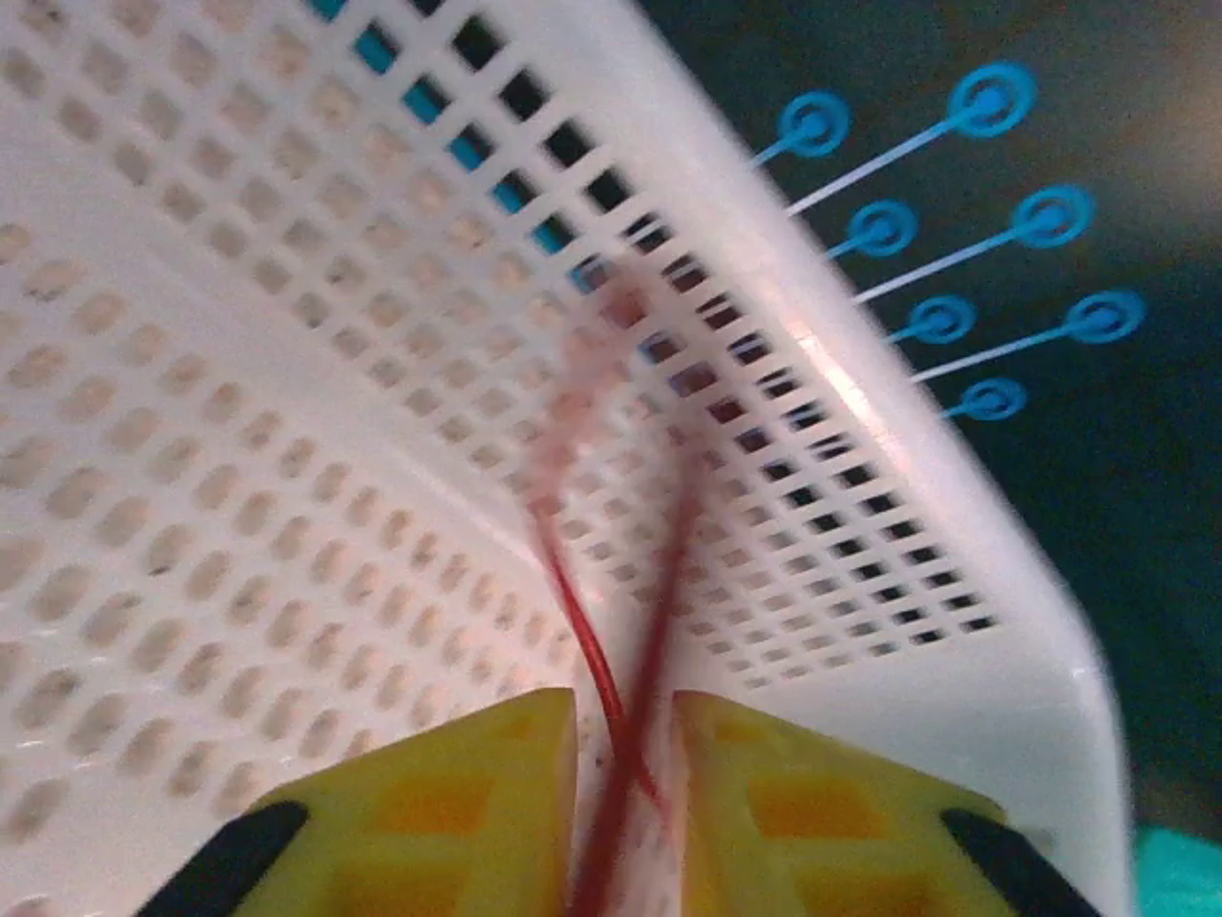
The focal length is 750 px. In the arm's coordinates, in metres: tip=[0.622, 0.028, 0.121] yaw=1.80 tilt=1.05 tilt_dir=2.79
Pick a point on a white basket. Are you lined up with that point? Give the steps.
White basket: at (281, 329)
Going straight down, the gripper lands at: (317, 722)
Offset right in the image ≈ -0.024 m
Offset up in the image ≈ 0.082 m
Image right, in the arm's axes = (cos(yaw), sin(yaw)) = (cos(1.80), sin(1.80)) = (-0.227, 0.974)
Image up, in the arm's axes = (-sin(yaw), cos(yaw)) = (-0.974, -0.227)
Move = offset right × image right + offset up × image up = -0.024 × (-0.227, 0.974) + 0.082 × (-0.974, -0.227) = (-0.074, -0.042) m
Target = tip + move = (0.622, 0.028) + (-0.074, -0.042) = (0.548, -0.014) m
Distance to move = √((-0.074)² + (-0.042)²) = 0.085 m
Lined up (within 0.02 m)? 0.085 ≥ 0.02, so no
